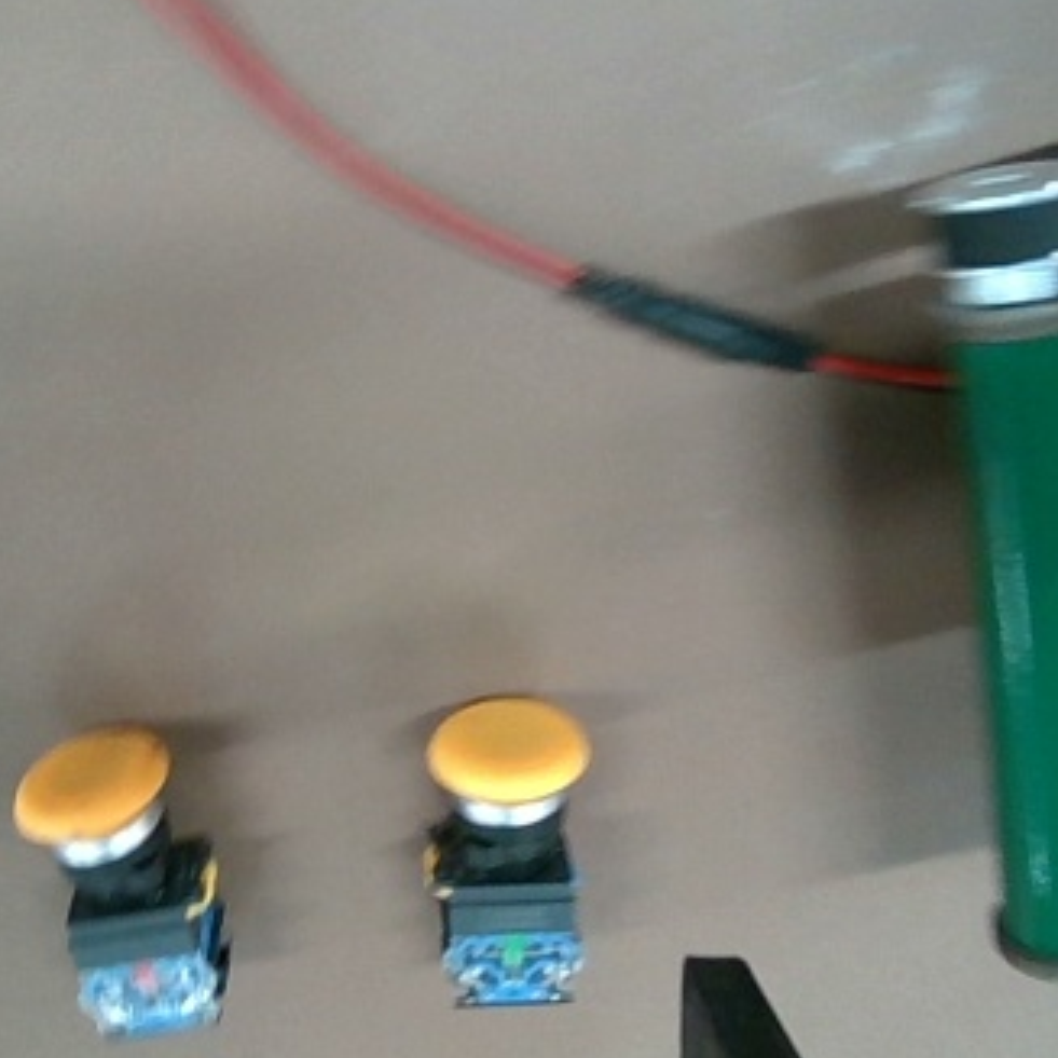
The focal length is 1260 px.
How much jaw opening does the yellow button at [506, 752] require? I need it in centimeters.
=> Looks like 3.9 cm.
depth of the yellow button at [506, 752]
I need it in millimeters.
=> Depth: 310 mm.
